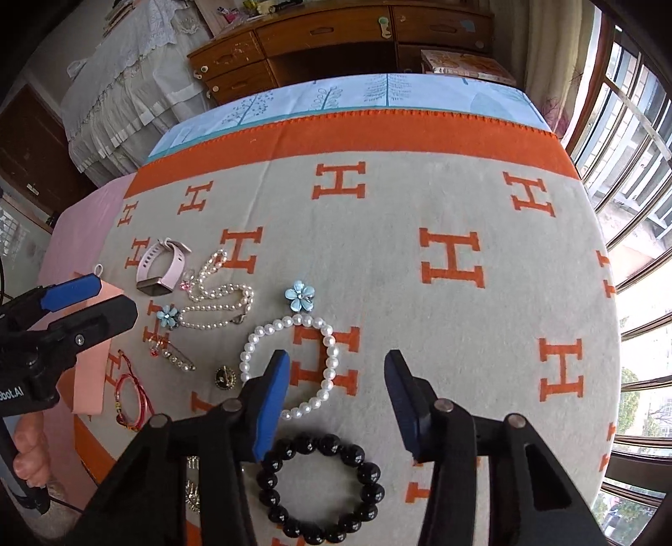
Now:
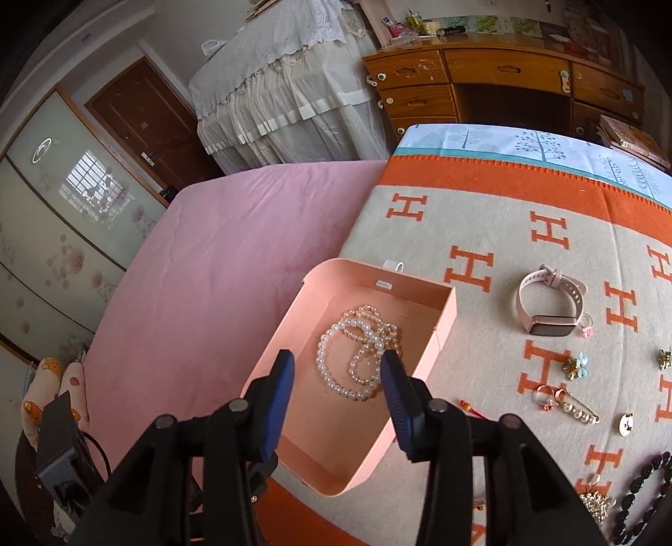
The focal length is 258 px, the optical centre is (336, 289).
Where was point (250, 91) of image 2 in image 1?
[103, 107]
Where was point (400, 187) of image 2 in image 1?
[131, 197]
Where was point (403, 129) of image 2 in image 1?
hidden
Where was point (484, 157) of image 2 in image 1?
[190, 145]
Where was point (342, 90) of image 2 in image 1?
[172, 91]
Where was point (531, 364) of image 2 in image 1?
[150, 319]
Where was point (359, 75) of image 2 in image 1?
[190, 71]
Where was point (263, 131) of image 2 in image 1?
[116, 143]
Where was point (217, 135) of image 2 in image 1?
[84, 153]
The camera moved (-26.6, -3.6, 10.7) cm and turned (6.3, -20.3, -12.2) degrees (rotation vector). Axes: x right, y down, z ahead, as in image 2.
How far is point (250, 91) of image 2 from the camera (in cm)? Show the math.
Same point in image 1: (103, 107)
Lens distortion: too large to triangulate
Estimated depth ≈ 108.8 cm
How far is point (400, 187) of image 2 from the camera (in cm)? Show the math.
Same point in image 1: (131, 197)
Lens distortion: too large to triangulate
Estimated depth ≈ 31.7 cm
